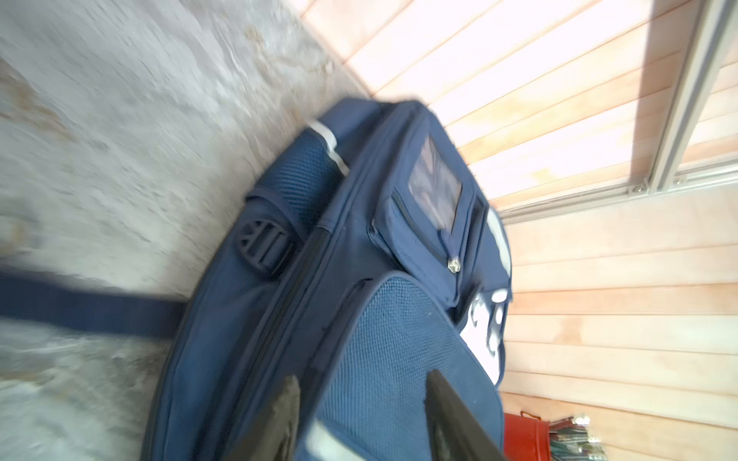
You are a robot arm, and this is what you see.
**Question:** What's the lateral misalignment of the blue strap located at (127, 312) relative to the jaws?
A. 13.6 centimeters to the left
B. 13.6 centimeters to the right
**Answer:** A

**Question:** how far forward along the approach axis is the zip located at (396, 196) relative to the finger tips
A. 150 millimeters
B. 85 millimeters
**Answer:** A

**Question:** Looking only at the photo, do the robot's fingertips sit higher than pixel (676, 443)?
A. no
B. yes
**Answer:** B

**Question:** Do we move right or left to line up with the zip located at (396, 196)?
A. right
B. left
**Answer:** A

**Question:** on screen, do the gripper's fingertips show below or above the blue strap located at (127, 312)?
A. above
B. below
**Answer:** B

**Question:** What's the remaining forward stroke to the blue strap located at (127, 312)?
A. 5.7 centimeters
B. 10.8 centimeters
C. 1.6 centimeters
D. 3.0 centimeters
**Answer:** A

